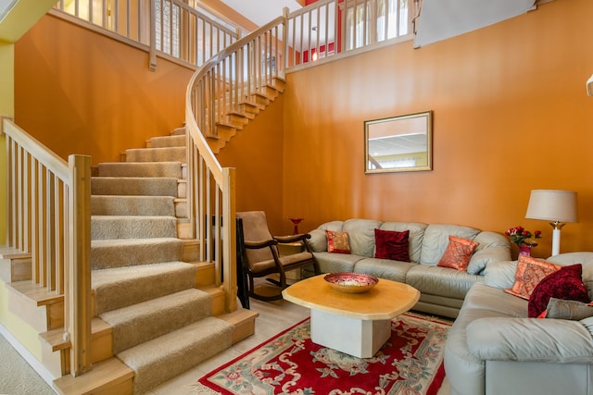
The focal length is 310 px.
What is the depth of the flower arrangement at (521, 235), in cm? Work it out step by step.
Endpoints: (505, 231), (538, 239)
True size ≈ 33.0 cm
Size in pixels = √((538 - 505)² + (239 - 231)²) = 34 px
Distance from the camera = focal length × true size / size in pixels = 310 × 33.0 / 34 = 300.9 cm
